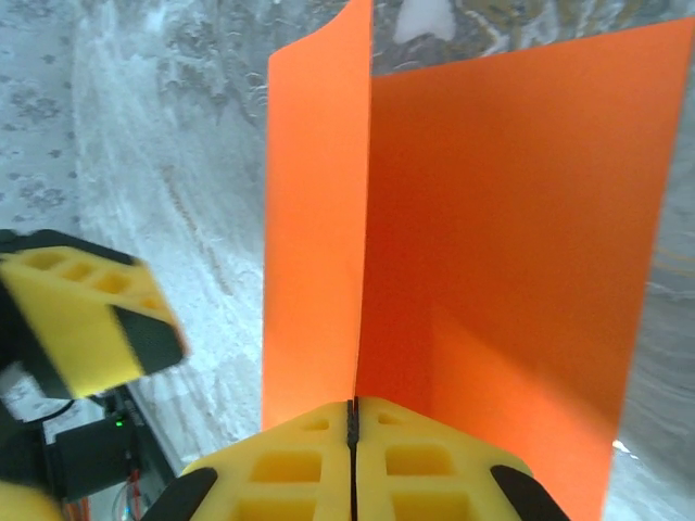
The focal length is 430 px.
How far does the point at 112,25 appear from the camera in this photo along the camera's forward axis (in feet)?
1.13

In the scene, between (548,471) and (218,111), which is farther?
(218,111)

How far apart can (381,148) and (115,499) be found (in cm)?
47.2

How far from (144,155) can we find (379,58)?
246mm

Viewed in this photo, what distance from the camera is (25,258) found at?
5.35 inches

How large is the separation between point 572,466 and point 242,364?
168 millimetres

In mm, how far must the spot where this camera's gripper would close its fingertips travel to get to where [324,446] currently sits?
24

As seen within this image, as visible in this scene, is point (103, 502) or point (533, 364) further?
point (103, 502)

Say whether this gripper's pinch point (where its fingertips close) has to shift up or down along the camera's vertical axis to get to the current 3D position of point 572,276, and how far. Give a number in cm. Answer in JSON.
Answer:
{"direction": "up", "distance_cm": 3.2}

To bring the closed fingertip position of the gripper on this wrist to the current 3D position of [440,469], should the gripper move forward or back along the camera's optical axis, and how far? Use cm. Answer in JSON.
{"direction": "back", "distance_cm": 2.2}

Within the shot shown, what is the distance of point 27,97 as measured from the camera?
1.721ft

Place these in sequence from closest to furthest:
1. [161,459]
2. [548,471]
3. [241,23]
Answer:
[548,471] < [241,23] < [161,459]

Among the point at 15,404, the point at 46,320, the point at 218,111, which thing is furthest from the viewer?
the point at 15,404

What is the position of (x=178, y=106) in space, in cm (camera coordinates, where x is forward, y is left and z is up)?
(25.6, 10.4, 9.4)

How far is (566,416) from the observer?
99mm

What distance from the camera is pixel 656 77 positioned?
0.08 metres

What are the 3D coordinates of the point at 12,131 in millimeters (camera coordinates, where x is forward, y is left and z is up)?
(525, 421, 162)

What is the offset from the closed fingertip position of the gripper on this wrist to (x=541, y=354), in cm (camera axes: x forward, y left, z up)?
(0.8, -4.5, 1.3)

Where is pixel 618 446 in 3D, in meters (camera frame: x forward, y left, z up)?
(0.091, -0.058, -0.040)

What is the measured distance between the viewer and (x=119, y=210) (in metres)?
0.39

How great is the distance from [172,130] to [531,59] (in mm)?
234

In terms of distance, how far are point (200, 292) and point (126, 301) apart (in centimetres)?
13.1

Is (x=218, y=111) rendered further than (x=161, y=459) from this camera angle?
No

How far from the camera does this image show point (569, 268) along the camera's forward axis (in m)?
0.10

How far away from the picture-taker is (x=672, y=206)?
80 mm

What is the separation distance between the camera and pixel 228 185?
0.709 feet

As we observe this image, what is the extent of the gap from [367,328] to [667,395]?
0.09 m
